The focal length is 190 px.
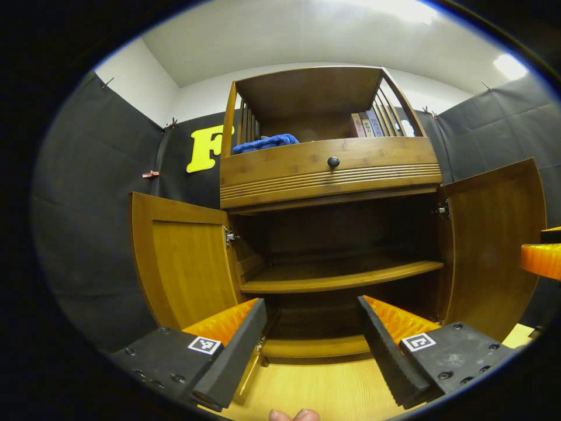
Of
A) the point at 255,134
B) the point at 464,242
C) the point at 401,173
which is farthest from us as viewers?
the point at 255,134

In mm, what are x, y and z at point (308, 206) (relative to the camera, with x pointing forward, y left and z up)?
(420, -64, 11)

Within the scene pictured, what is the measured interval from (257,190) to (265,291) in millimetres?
291

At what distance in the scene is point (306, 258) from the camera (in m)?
0.792

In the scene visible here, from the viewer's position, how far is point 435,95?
0.766m

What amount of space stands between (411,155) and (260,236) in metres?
0.624

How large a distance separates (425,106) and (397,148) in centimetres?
103.0

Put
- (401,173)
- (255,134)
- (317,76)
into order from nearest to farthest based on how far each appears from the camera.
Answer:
(401,173), (317,76), (255,134)

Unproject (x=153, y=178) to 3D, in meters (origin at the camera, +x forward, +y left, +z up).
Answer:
(0.964, 0.810, 0.229)

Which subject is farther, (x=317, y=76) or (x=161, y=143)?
(x=161, y=143)

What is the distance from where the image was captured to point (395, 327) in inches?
2.87

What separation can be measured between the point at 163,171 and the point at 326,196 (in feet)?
3.509

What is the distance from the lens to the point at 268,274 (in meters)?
0.608

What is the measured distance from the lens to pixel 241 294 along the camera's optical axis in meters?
0.453

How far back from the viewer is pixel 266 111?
0.781m

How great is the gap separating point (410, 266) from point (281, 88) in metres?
0.841

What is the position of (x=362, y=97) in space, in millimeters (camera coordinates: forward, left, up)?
(639, -342, 584)

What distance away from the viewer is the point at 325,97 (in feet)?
2.197

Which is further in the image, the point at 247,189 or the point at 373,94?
the point at 373,94

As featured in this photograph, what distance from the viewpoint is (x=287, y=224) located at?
0.826 m

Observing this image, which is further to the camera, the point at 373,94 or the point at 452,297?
the point at 373,94

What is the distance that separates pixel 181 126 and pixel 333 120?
0.998 metres

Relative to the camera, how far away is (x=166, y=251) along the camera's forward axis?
22.6cm
